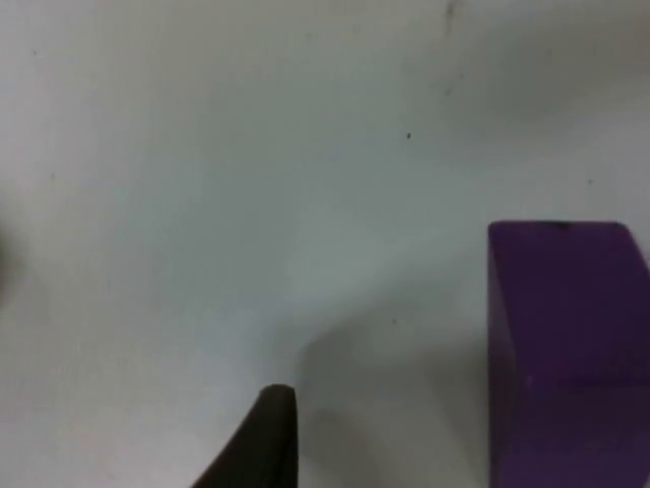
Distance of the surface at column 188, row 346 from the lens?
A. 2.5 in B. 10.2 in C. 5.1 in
C
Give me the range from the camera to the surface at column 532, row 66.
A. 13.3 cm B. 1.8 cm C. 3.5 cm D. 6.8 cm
A
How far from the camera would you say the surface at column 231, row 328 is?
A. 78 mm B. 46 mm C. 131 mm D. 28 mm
C
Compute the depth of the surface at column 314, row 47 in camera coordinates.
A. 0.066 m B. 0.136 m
B
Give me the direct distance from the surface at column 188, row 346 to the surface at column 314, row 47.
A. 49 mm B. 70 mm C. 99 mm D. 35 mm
B
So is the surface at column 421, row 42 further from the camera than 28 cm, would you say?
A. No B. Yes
A
